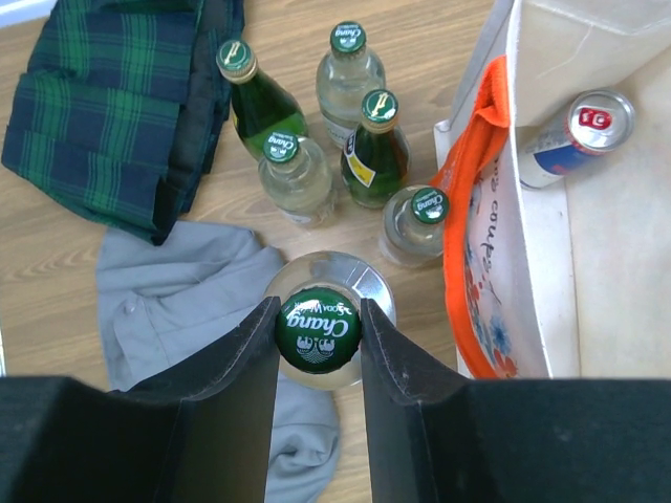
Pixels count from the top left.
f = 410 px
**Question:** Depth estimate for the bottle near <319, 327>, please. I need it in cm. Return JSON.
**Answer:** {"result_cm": 11.3}

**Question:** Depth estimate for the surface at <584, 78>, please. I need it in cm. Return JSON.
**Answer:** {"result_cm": 29.4}

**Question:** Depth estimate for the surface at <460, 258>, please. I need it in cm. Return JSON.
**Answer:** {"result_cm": 33.0}

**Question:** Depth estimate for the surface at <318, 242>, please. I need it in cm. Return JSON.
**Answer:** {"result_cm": 46.4}

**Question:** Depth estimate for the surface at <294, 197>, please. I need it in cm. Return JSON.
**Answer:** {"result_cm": 35.0}

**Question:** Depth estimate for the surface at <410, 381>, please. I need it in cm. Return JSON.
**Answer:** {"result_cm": 7.7}

